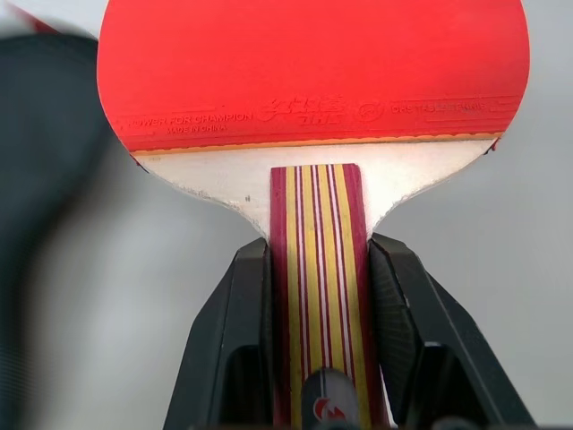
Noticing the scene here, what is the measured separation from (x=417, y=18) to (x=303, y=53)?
3.7 centimetres

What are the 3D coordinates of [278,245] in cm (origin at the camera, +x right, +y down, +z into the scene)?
(-0.1, 0.8, 8.8)

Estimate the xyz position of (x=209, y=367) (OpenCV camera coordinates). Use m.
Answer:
(-0.012, 0.025, 0.058)

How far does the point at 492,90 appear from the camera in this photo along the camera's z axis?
0.346 ft

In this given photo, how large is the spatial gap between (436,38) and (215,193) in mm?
83

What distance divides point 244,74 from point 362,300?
2.95 inches

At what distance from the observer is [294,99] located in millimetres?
107

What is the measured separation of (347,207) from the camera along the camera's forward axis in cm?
9.2

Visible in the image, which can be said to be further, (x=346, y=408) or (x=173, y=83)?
(x=173, y=83)

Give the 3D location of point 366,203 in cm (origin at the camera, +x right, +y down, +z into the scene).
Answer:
(2.3, -0.3, 9.6)

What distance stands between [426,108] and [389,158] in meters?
0.020

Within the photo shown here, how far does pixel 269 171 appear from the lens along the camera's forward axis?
102 millimetres

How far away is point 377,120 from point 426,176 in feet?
0.073

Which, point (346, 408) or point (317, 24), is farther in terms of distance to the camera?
point (317, 24)

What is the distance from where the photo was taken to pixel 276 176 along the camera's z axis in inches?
3.89

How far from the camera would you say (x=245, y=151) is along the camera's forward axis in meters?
0.104

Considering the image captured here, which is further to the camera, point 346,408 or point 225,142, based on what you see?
point 225,142

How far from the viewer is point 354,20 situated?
10.9 cm

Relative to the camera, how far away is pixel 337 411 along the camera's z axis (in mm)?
66

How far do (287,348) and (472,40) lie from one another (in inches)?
4.14

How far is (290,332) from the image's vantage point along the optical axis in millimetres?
77
